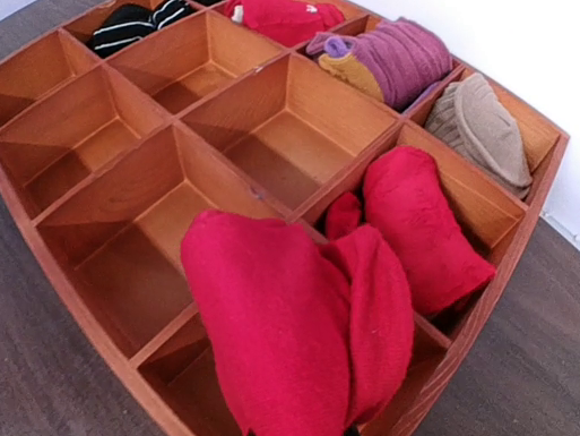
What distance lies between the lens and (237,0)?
9.39 inches

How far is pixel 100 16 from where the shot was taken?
0.259 m

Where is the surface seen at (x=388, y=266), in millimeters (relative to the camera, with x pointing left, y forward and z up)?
(-25, 94, -12)

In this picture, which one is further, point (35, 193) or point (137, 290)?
point (35, 193)

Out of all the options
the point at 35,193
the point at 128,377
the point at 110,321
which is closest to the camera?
the point at 128,377

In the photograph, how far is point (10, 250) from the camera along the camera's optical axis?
193 mm

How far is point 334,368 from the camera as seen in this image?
7.4 cm

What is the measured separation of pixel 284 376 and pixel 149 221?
159 millimetres

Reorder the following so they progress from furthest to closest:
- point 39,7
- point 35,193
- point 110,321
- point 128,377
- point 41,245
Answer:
point 39,7 > point 35,193 > point 110,321 > point 41,245 > point 128,377

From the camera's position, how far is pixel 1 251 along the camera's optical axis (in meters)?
0.191

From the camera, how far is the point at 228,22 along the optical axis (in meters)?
0.240

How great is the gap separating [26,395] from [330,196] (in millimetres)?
184

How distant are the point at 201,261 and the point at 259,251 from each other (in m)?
0.013

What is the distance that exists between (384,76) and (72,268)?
20.0 centimetres

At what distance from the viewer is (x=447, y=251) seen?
157 mm

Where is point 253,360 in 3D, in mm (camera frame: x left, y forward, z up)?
(7, 71, -28)

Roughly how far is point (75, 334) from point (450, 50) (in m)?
0.293

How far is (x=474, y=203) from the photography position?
7.43 inches

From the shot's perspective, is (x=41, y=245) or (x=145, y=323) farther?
(x=145, y=323)

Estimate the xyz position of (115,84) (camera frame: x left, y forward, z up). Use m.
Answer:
(0.109, 0.215, 0.084)

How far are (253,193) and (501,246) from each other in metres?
0.127

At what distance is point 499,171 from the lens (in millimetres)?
186

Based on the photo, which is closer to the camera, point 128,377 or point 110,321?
point 128,377
